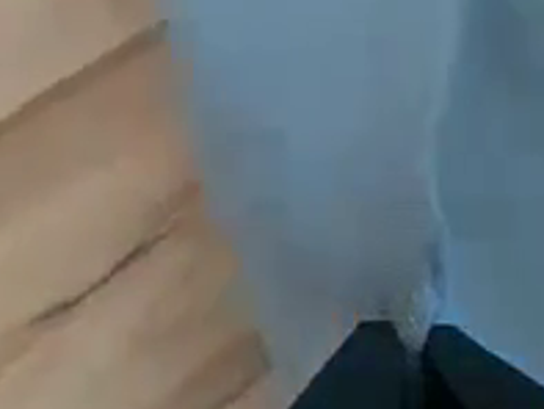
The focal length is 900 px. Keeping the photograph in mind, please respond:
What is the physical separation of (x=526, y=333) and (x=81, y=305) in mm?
178

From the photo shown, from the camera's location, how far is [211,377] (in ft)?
1.138

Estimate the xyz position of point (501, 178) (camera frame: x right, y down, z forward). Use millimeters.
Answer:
(100, -11, 381)

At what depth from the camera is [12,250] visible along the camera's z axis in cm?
35.8

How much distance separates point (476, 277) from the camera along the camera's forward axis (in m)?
0.364

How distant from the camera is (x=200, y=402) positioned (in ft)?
1.126

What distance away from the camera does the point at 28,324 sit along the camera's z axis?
1.141 ft

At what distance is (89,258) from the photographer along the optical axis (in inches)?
14.14

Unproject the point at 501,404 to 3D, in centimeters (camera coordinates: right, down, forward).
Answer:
(2.1, 1.8, 8.0)

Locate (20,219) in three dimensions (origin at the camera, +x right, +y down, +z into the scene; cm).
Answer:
(-9.9, 0.6, 36.2)

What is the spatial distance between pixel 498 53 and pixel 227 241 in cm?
15.2

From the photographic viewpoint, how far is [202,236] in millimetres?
367

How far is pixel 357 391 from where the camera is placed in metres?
0.084

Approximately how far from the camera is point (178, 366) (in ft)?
1.140

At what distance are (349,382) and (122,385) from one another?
27.0cm
